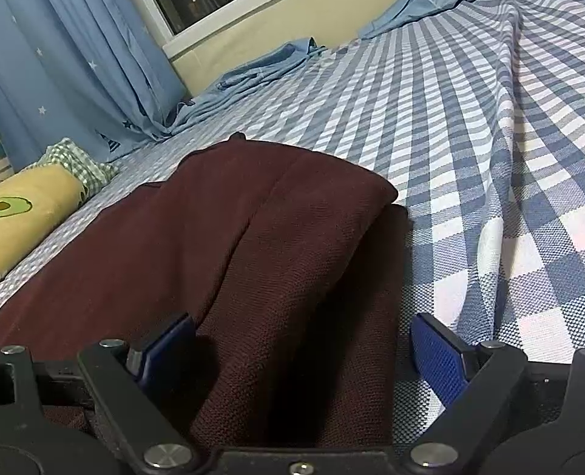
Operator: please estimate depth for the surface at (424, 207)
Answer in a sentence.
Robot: The surface at (424, 207) has a depth from the camera of 23 centimetres.
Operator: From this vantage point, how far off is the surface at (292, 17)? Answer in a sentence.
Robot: The camera is separated from the surface at (292, 17) by 138 centimetres.
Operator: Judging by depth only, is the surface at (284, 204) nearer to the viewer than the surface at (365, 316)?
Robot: no
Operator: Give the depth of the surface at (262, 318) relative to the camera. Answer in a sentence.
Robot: From the look of it, the surface at (262, 318) is 14 centimetres from the camera.
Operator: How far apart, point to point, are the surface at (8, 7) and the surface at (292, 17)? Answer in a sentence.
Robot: distance from the surface at (8, 7) to the surface at (292, 17) is roughly 122 centimetres
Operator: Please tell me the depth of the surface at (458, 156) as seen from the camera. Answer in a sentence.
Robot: The surface at (458, 156) has a depth from the camera of 26 centimetres.
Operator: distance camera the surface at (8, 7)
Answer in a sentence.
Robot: The depth of the surface at (8, 7) is 145 centimetres.
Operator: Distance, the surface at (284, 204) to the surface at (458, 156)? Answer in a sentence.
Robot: The surface at (284, 204) and the surface at (458, 156) sit about 13 centimetres from each other.
